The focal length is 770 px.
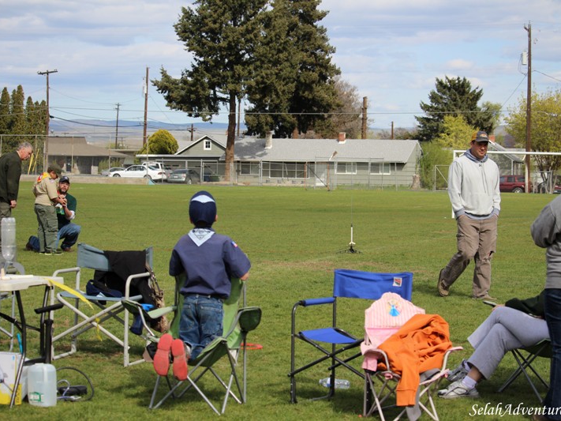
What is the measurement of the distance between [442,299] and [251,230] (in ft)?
34.8

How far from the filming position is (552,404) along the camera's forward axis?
15.8 ft

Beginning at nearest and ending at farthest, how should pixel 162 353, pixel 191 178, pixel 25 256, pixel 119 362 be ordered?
1. pixel 162 353
2. pixel 119 362
3. pixel 25 256
4. pixel 191 178

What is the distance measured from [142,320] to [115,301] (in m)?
1.25

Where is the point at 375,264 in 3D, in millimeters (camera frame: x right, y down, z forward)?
(1663, 935, 13398)

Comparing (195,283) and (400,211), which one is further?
(400,211)

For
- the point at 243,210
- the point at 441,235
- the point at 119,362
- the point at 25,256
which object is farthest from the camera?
the point at 243,210

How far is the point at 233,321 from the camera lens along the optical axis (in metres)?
5.53

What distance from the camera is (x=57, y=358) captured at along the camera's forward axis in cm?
675

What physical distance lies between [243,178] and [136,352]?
6206cm

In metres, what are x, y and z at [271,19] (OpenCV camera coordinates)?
(-0.75, -16.48, 66.45)

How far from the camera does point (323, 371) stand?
6547 millimetres

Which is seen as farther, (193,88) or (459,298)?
(193,88)

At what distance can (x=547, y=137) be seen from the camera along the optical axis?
6914 cm

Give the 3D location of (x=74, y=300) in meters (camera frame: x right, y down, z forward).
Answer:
(-2.14, 0.94, 8.03)

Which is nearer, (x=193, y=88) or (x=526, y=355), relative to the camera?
(x=526, y=355)

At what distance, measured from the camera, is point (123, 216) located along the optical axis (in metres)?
24.0

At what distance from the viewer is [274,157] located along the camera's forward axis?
2909 inches

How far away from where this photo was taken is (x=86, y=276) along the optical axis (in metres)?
11.3

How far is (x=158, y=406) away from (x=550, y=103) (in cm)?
6993

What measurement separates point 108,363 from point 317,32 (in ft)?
231

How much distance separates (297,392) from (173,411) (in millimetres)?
1036

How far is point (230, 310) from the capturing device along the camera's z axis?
574 cm
